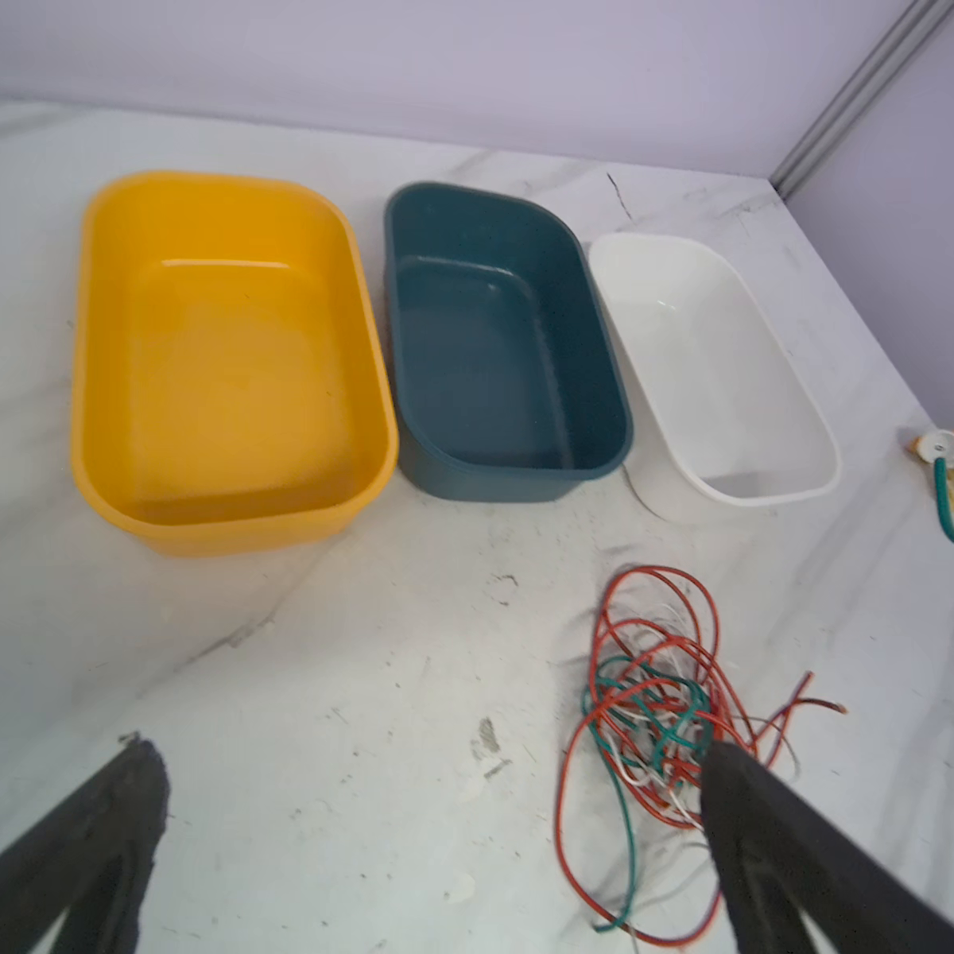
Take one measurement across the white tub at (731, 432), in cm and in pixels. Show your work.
Physical size ≈ 23.2 cm
Edge pixels: (682, 239), (742, 507)
Size in pixels = sqrt((742 - 682)^2 + (507 - 239)^2) = 275 px
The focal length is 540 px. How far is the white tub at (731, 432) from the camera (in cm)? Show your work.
Distance = focal length * physical size / size in pixels = 540 * 23.2 / 275 = 45.6 cm
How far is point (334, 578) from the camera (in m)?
0.331
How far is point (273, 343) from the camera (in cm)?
39.1
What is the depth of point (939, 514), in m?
0.511
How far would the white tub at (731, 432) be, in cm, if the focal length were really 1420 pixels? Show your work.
Distance = focal length * physical size / size in pixels = 1420 * 23.2 / 275 = 119.8 cm
